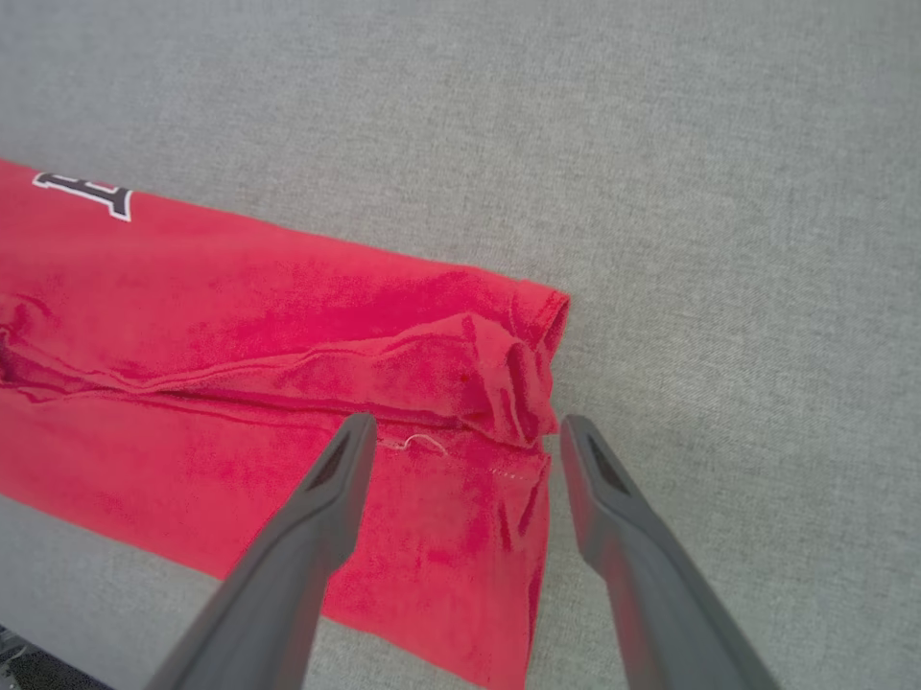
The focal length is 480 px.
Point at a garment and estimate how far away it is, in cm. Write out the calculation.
Location: (186, 332)
Endpoints: (152, 551), (229, 215)
Size in the image = √((229 − 152)² + (551 − 215)²) = 345 px
True size ≈ 14.9 cm
Depth = focal length × true size ÷ size in the image = 480 × 14.9 ÷ 345 = 20.7 cm
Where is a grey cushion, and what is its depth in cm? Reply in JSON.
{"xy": [774, 171], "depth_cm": 19.4}
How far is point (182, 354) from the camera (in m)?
0.206
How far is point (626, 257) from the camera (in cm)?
19.3
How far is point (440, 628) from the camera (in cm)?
17.3
